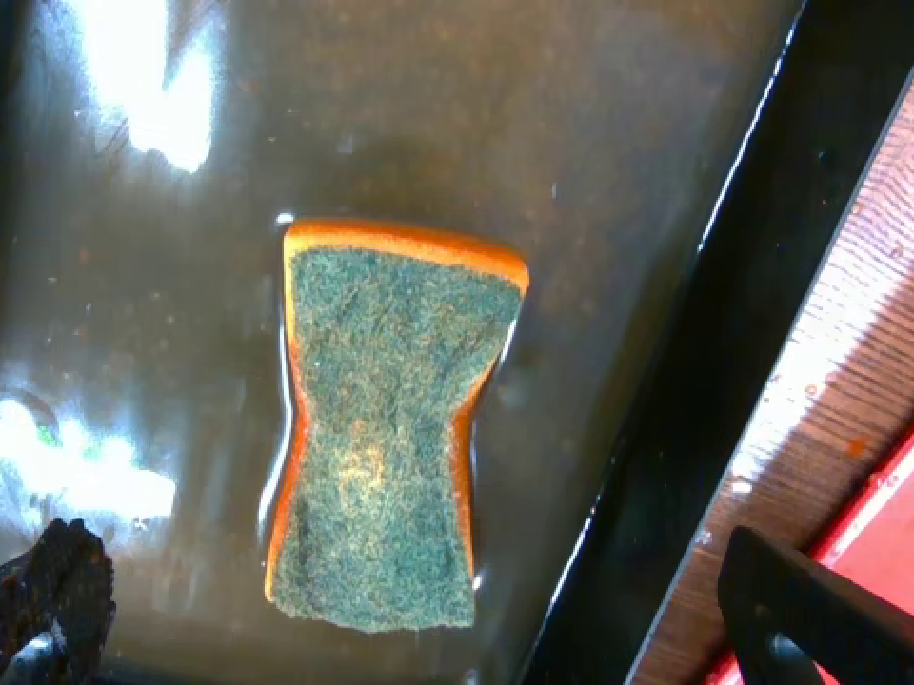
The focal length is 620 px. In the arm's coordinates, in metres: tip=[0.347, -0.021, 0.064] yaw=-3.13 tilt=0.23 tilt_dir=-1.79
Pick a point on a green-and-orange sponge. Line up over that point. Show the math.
Green-and-orange sponge: at (383, 448)
Where the gripper would land: (402, 448)
Gap right in the image ≈ -0.004 m
Gap up in the image ≈ 0.000 m
Image right, in the arm's axes = (cos(yaw), sin(yaw)) = (cos(-3.13), sin(-3.13)) = (-1.000, -0.012)
Image up, in the arm's axes = (-sin(yaw), cos(yaw)) = (0.012, -1.000)
Move = gap right * image right + gap up * image up = -0.004 * (-1.000, -0.012) + 0.000 * (0.012, -1.000) = (0.004, 0.000) m
New position = tip + move = (0.347, -0.021) + (0.004, 0.000) = (0.351, -0.021) m
Length of the move = sqrt(0.004^2 + 0.000^2) = 0.004 m
Lined up to begin with (within 0.02 m)? 0.004 < 0.02, so yes
